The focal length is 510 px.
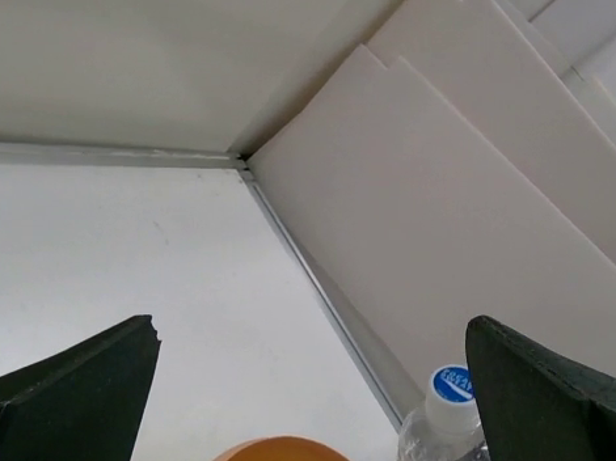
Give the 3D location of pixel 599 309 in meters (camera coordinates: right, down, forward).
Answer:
(0.470, 0.127, 0.795)

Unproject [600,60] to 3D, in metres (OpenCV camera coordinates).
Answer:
(1.054, -0.610, 1.834)

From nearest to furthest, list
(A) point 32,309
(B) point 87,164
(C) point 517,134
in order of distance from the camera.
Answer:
(A) point 32,309 → (B) point 87,164 → (C) point 517,134

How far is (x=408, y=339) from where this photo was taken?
966 mm

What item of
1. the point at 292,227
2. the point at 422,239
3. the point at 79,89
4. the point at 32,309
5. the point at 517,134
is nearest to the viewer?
the point at 32,309

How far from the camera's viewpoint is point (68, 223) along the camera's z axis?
714mm

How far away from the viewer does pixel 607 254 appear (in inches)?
31.41

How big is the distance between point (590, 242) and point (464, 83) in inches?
13.72

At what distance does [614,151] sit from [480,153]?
20.7 cm

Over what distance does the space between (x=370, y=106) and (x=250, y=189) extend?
288 millimetres

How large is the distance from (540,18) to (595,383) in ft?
4.971

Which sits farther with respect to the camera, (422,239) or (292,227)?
(292,227)

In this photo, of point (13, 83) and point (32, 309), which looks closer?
point (32, 309)

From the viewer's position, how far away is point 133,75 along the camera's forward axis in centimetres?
76.8

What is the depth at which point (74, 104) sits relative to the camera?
755 millimetres

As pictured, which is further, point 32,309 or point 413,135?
point 413,135

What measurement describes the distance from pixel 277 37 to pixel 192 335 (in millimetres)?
503

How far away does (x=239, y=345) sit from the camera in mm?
779

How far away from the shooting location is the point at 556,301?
2.713ft

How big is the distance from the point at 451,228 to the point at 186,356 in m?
0.509

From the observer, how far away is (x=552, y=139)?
842mm

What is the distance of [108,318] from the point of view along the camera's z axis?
2.167ft

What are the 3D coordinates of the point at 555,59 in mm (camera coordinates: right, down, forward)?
(806, -556, 1670)
